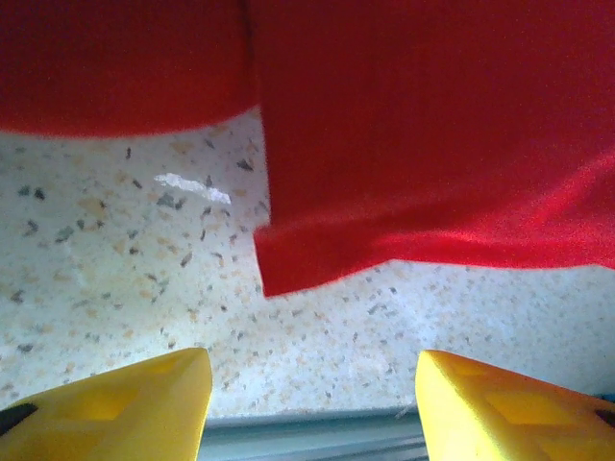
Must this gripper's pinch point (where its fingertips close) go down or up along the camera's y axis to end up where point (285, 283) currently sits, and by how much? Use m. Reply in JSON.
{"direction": "up", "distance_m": 0.020}

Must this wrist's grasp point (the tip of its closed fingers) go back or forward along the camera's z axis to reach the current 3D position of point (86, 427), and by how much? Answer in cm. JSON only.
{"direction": "back", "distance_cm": 3.6}

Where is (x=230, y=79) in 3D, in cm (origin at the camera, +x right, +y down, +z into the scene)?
(-1.4, -2.7, 6.7)

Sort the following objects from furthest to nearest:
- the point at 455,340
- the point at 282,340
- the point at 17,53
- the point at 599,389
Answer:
the point at 599,389 > the point at 455,340 > the point at 282,340 > the point at 17,53

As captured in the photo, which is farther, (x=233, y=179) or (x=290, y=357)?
(x=290, y=357)

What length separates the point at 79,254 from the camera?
0.08 meters

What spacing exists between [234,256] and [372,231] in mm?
36

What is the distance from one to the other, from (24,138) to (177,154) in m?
0.03

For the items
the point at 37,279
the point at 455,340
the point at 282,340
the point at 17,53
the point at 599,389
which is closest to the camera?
the point at 17,53

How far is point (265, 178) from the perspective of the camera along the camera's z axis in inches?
3.33

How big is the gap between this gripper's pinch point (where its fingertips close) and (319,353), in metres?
0.05

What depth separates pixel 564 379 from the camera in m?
0.34

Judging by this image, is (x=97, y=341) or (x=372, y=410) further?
(x=372, y=410)

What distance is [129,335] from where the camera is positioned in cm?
10.0

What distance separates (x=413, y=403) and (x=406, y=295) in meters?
0.12

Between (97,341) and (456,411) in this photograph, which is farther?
(97,341)

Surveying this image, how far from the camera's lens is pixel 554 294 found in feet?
0.64

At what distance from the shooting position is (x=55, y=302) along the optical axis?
8.4 centimetres

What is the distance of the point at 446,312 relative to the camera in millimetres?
161

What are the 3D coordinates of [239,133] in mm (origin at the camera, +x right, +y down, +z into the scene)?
(-14, -19, 76)

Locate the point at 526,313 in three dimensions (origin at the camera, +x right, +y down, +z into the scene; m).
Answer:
(0.117, 0.045, 0.198)

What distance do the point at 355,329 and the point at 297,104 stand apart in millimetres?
95

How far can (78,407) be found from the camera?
0.07m

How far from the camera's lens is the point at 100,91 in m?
0.06

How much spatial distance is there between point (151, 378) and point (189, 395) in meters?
0.01

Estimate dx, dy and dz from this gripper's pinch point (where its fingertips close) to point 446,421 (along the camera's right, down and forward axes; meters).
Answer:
(0.026, 0.004, -0.019)

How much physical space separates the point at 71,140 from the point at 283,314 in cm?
7.7
